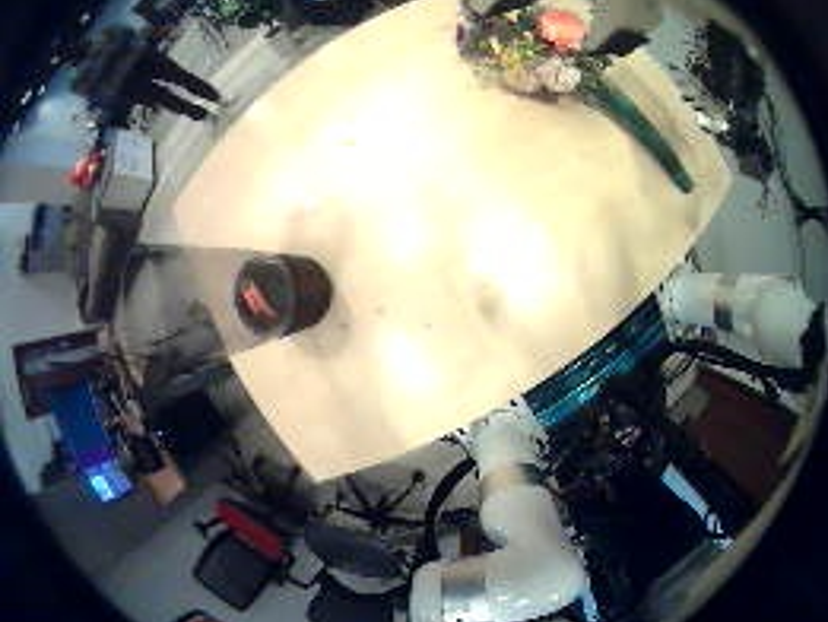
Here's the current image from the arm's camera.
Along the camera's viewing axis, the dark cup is 258mm out.
